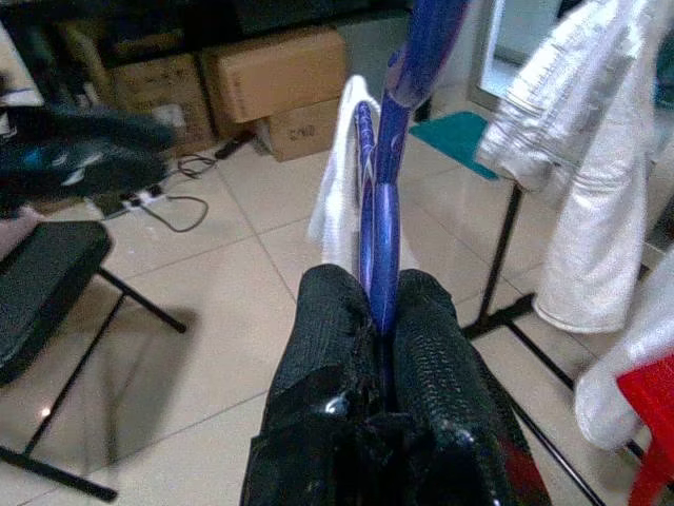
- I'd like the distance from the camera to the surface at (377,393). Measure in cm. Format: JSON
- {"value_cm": 6.6}
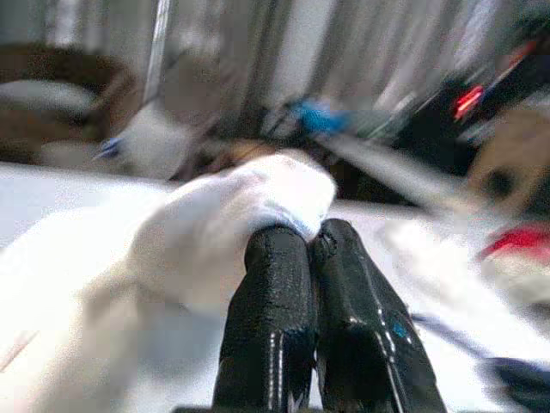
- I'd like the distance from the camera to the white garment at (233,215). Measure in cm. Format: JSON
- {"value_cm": 9.5}
